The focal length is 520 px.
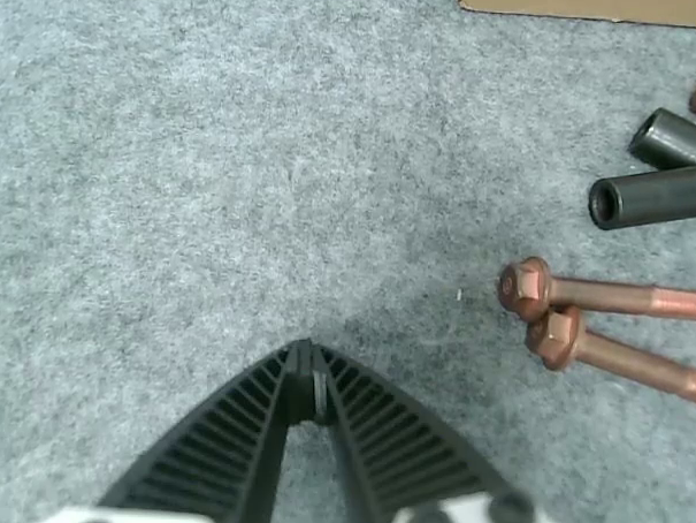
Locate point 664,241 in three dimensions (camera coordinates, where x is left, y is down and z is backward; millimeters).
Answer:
(-111, -7, -185)

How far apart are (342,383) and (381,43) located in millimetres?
149

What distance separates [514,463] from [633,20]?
0.188 metres

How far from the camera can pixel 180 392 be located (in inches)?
6.11

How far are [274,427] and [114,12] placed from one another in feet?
0.612

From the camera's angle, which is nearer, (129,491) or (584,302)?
(129,491)

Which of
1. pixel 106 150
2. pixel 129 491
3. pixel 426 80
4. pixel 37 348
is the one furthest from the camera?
pixel 426 80

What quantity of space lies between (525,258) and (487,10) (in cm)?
11.1

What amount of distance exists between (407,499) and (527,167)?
14.5cm

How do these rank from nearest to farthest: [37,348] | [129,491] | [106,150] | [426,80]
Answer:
1. [129,491]
2. [37,348]
3. [106,150]
4. [426,80]

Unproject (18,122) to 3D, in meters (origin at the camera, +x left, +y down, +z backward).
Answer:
(0.118, -0.050, -0.186)

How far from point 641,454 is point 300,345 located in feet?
0.360

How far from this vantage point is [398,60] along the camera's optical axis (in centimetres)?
20.8

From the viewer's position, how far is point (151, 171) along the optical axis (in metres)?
0.182

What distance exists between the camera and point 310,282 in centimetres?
17.1

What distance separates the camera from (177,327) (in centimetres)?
16.3

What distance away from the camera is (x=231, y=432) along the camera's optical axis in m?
0.097

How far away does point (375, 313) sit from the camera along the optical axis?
0.552ft

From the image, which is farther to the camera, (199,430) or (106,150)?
(106,150)

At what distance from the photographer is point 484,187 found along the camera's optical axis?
0.616 ft

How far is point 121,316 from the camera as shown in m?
0.163

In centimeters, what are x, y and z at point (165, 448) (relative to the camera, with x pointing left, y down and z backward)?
(3.2, 3.3, -9.0)

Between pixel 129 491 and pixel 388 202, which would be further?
pixel 388 202
